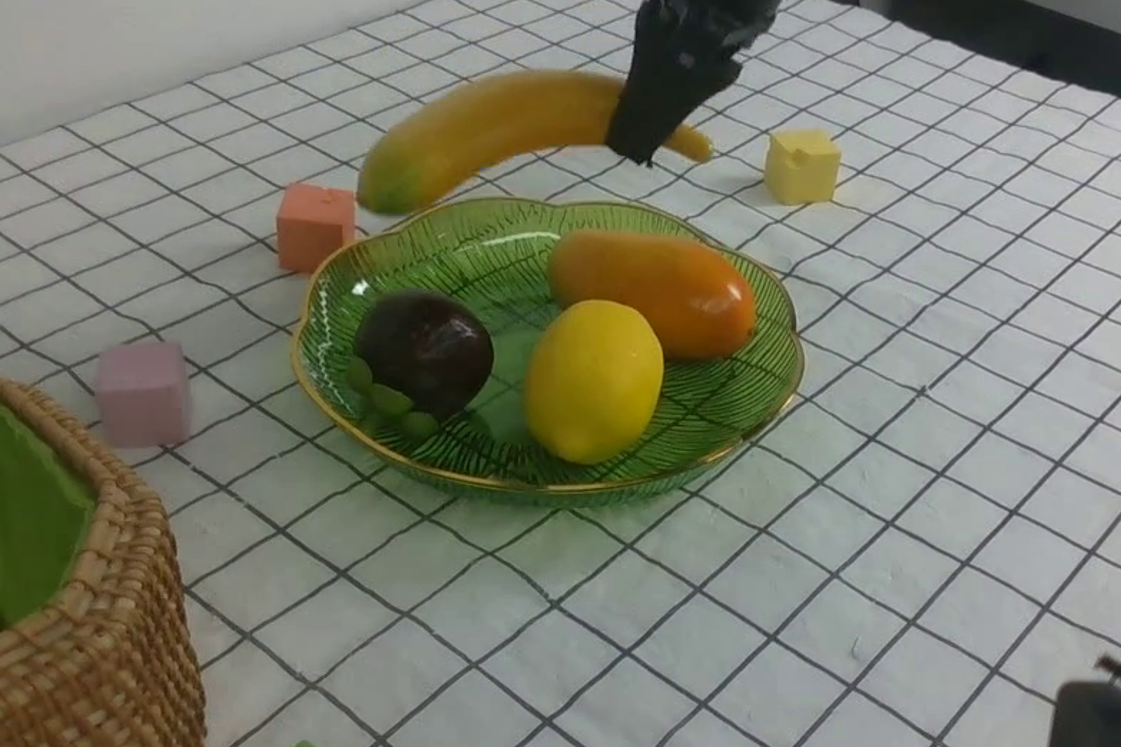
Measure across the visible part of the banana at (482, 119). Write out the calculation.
Real size ≈ 4.2 cm
Endpoints: (469, 82), (498, 162)
Size in pixels = sqrt((498 - 469)^2 + (162 - 82)^2) = 85 px
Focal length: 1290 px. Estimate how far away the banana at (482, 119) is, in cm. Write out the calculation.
Depth = focal length * real size / size in pixels = 1290 * 4.2 / 85 = 63.7 cm
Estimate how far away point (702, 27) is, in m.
0.596
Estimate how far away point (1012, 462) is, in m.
0.669
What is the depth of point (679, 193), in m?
0.871
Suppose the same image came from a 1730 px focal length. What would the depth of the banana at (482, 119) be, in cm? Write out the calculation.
Depth = focal length * real size / size in pixels = 1730 * 4.2 / 85 = 85.5 cm
